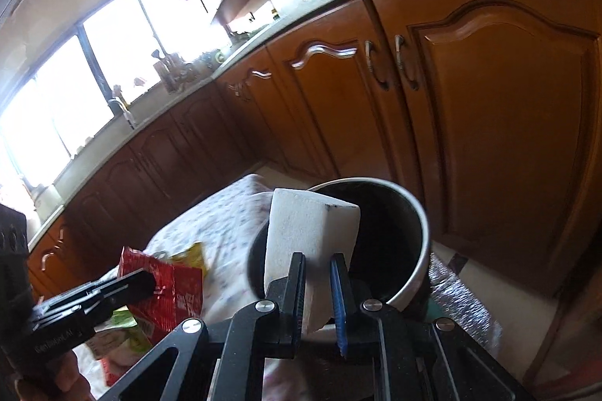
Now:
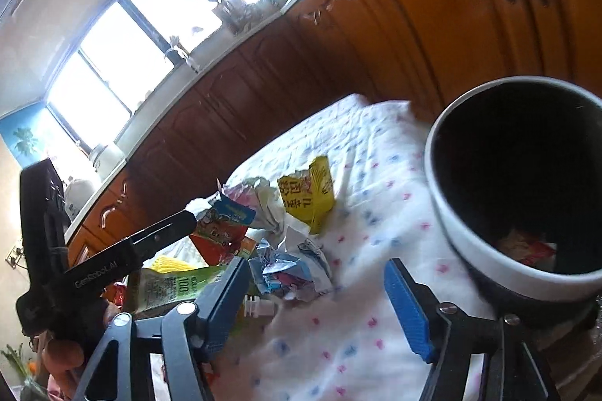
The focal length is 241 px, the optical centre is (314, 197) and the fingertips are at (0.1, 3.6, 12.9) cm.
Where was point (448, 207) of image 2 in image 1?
[250, 286]
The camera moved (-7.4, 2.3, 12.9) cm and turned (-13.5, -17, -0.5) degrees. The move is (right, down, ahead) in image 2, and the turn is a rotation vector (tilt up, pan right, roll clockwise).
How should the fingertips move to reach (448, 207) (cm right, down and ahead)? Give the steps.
Match in image 1: (250, 286)
Lens distortion: too large to triangulate
Depth by eye ~ 12.4 cm
Right of the camera ~ 7.7 cm
Down from the camera ~ 0.6 cm
From the fingertips = (right, down, depth) - fingertips = (7.7, 0.6, 12.4) - (0.1, 3.6, 12.9) = (7.6, -3.0, -0.5) cm
Between the fingers? no
